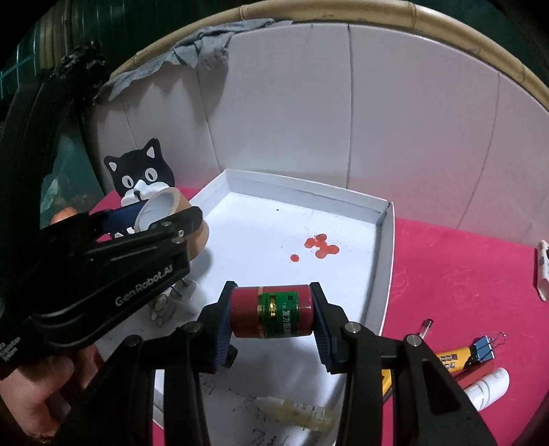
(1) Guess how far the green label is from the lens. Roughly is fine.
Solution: 0.09 meters
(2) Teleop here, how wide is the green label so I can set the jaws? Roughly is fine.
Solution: 0.02 meters
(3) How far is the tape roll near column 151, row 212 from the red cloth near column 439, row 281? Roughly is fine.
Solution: 0.31 meters
